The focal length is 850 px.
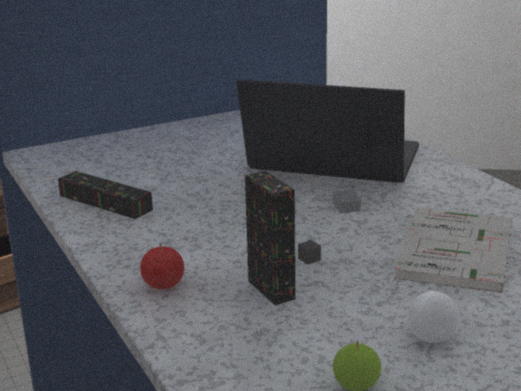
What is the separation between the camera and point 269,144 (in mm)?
1721

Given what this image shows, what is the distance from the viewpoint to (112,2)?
1900 mm

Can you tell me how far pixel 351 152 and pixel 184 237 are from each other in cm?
39.7

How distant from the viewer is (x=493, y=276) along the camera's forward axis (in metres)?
1.29

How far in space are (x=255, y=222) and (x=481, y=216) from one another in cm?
45.7

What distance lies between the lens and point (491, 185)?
5.459ft

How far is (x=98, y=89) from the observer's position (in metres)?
1.96

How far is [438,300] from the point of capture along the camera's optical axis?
3.729 ft

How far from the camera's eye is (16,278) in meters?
2.03

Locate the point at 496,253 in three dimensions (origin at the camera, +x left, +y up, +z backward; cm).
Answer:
(-37.8, -9.3, -136.3)

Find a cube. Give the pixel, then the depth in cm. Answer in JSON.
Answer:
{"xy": [309, 252], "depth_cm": 137.4}

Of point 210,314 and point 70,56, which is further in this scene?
point 70,56

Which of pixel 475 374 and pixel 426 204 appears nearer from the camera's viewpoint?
pixel 475 374

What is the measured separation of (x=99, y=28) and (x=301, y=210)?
67.9 centimetres

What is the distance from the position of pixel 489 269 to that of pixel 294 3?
1.02 meters

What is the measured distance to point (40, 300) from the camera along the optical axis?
207.2cm

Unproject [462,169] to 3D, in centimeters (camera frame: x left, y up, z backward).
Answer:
(-41.4, 5.4, -174.5)

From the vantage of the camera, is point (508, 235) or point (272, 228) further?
point (508, 235)

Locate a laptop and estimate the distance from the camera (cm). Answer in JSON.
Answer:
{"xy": [326, 129], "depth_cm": 165.8}
